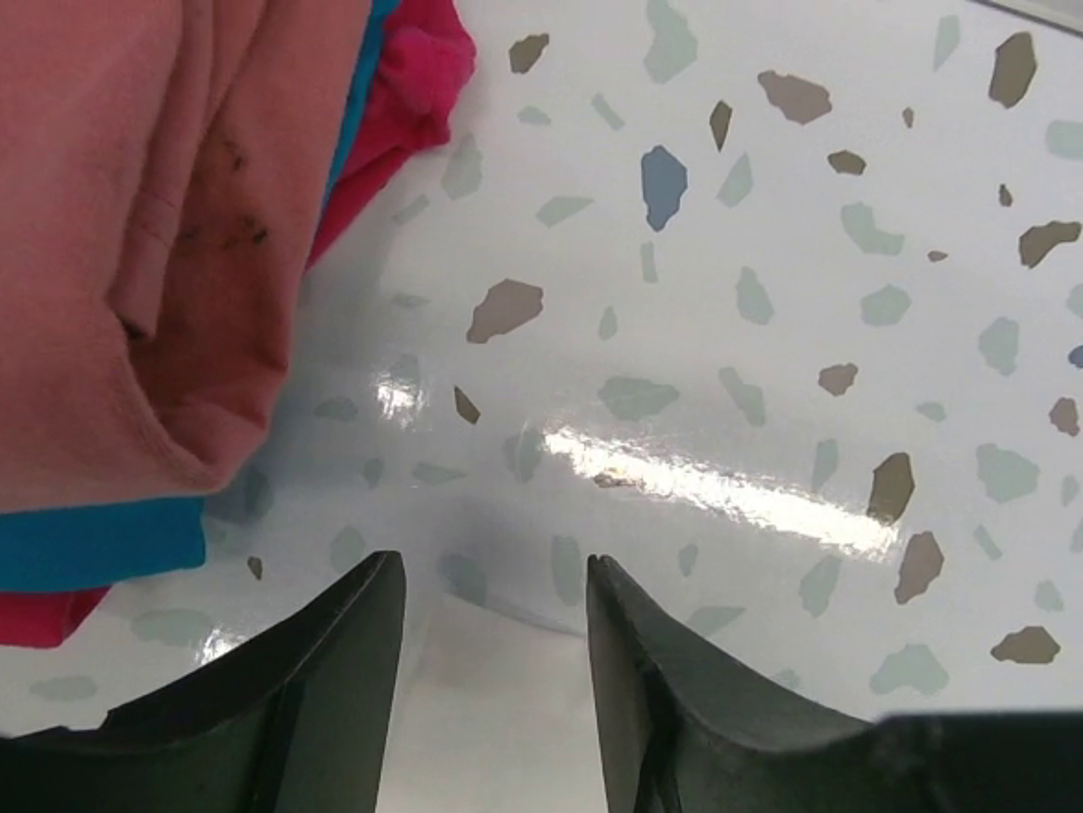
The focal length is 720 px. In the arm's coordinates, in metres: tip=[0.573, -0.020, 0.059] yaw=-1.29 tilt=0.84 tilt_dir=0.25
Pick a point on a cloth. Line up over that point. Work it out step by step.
Cloth: pixel (429, 56)
Spot straight below the gripper: (493, 541)
Offset right in the picture ≈ -0.015 m
Offset up in the picture ≈ 0.110 m
Picture right, in the arm's axes = (cos(yaw), sin(yaw)) = (cos(-1.29), sin(-1.29)) = (0.277, -0.961)
Picture up, in the arm's axes = (-sin(yaw), cos(yaw)) = (0.961, 0.277)
Move = offset right * picture right + offset up * picture up = -0.015 * (0.277, -0.961) + 0.110 * (0.961, 0.277) = (0.102, 0.045) m
Goal = tip + move = (0.573, -0.020) + (0.102, 0.045) = (0.675, 0.025) m
Length of the move = sqrt(0.102^2 + 0.045^2) = 0.111 m
Lined up before the move (within 0.02 m)? 0.111 >= 0.02, so no
